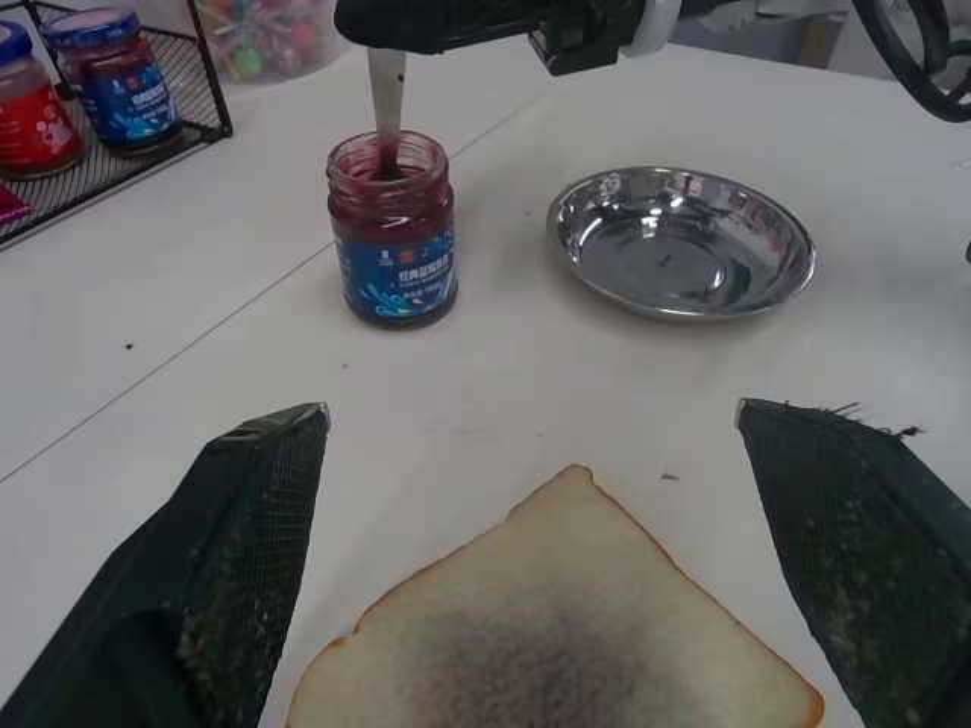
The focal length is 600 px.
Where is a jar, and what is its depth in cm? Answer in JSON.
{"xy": [392, 223], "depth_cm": 25.2}
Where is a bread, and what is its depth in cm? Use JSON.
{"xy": [562, 621], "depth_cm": 18.5}
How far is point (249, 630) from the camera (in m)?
0.07
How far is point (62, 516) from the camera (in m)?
0.22
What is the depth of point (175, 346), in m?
0.29
